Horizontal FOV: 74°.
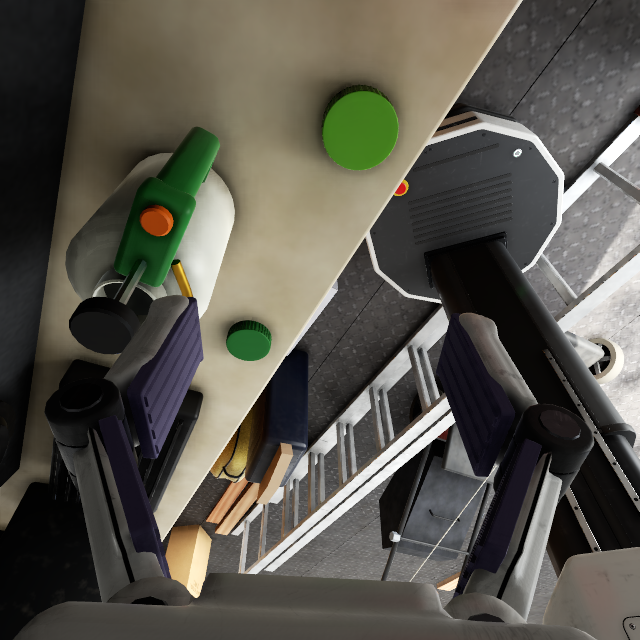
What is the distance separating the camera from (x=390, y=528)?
2019 mm

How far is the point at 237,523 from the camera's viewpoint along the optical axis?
9.671ft

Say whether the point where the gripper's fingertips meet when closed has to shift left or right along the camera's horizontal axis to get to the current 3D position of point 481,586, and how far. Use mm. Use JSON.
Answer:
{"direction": "right", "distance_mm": 27}

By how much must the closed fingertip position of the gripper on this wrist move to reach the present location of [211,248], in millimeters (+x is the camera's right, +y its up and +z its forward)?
(-98, 72, 243)

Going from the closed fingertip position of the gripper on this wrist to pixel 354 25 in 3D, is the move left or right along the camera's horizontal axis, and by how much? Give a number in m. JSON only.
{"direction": "right", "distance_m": 0.030}

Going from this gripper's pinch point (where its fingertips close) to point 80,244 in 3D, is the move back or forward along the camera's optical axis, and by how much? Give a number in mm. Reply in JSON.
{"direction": "forward", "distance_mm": 197}

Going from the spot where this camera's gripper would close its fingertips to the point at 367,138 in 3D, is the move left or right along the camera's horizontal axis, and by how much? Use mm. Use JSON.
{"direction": "right", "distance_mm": 46}

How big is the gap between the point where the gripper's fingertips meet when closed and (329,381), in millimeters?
1904

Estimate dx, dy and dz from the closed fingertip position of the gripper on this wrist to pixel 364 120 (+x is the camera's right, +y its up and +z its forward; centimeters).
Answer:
(4.2, 19.9, 27.0)

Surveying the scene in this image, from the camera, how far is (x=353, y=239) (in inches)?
20.31

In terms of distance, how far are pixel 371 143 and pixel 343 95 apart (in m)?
0.052

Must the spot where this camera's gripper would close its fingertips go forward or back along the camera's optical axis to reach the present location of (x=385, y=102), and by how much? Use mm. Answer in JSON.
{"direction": "forward", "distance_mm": 260}

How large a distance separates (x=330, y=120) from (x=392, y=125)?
0.060 meters

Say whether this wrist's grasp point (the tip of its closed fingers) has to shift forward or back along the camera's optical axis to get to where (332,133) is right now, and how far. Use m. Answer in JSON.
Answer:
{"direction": "forward", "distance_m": 0.277}

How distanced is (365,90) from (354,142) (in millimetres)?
47

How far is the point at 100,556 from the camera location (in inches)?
2.89

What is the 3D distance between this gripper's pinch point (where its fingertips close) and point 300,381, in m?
1.611

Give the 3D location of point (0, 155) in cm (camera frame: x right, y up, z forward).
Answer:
(-28.0, 14.4, 37.2)

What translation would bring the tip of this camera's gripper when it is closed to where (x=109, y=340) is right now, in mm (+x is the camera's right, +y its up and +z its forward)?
(-123, -3, 110)

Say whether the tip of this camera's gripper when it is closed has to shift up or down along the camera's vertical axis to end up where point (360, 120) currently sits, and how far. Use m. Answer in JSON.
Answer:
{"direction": "up", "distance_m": 0.199}
